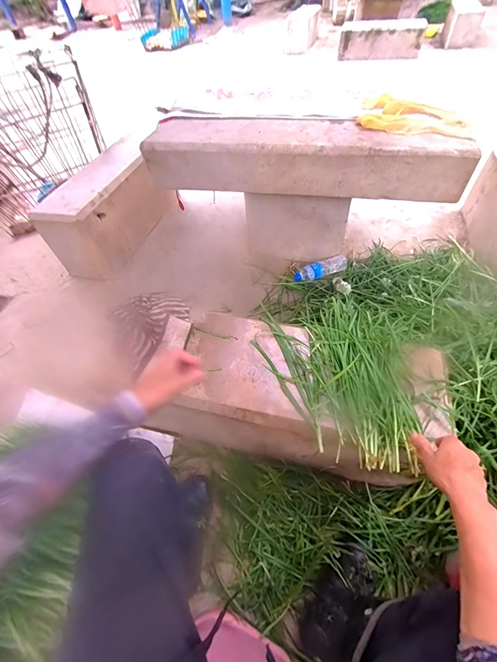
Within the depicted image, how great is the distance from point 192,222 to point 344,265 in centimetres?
93.2

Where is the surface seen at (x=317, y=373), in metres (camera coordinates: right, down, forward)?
(0.148, 0.092, 0.621)

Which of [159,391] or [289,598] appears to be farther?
[289,598]

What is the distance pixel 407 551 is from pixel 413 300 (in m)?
0.680

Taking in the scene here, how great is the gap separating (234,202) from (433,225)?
1.081 metres

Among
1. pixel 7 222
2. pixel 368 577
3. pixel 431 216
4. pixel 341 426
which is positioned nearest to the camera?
pixel 341 426

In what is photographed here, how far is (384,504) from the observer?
723mm

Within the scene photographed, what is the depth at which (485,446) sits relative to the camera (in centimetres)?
64.3

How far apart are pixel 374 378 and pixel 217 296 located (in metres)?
0.784

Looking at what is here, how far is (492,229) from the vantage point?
1.167 meters

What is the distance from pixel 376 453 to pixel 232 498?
436 millimetres

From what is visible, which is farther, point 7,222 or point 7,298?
point 7,222

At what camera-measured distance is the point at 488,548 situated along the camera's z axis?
0.983 ft

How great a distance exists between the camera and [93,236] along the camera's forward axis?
4.055 ft

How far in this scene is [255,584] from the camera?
0.653 meters

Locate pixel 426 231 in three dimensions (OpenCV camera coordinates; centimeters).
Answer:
(89.8, -50.4, 146.0)

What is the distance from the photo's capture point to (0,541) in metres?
0.304

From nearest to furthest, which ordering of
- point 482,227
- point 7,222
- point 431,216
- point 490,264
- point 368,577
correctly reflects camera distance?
point 368,577 < point 490,264 < point 482,227 < point 431,216 < point 7,222

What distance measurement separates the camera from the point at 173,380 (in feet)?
1.390

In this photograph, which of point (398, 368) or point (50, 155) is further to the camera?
point (50, 155)

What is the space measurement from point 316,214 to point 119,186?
34.61 inches

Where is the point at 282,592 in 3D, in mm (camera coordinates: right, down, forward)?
(77, 588, 650)

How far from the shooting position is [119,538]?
0.365 m
